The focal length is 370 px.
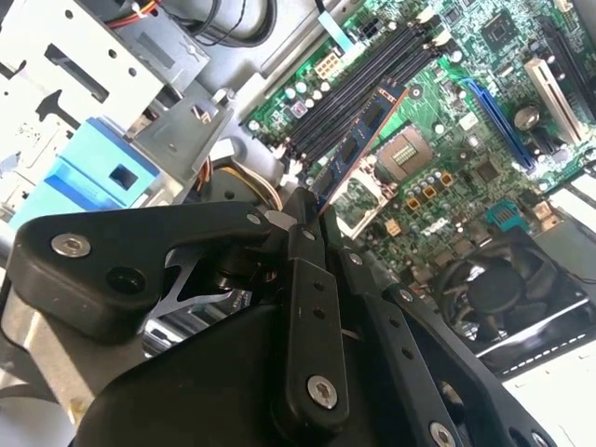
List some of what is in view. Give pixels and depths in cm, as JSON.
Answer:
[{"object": "ram", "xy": [368, 129], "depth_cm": 13.7}]

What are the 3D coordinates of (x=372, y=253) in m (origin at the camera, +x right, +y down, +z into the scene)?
(0.079, 0.033, 0.390)

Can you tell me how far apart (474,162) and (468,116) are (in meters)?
0.045

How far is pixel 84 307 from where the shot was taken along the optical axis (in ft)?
0.208

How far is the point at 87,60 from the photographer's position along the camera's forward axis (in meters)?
0.158

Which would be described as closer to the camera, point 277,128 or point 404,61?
point 404,61

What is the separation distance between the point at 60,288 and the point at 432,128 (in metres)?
0.316

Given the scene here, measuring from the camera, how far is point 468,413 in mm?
86

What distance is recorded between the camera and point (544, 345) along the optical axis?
0.251 meters

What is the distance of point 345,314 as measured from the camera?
9.9 cm

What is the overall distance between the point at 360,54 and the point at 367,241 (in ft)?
0.587

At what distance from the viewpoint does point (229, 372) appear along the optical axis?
0.067 m

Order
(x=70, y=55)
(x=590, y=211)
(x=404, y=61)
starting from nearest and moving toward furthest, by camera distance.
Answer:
1. (x=70, y=55)
2. (x=404, y=61)
3. (x=590, y=211)

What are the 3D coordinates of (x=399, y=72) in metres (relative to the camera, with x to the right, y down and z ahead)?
(0.081, -0.120, 0.291)

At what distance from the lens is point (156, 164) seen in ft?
0.608

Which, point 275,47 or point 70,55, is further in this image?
point 275,47

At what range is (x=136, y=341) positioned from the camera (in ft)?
0.231

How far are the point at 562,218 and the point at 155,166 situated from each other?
33.8cm
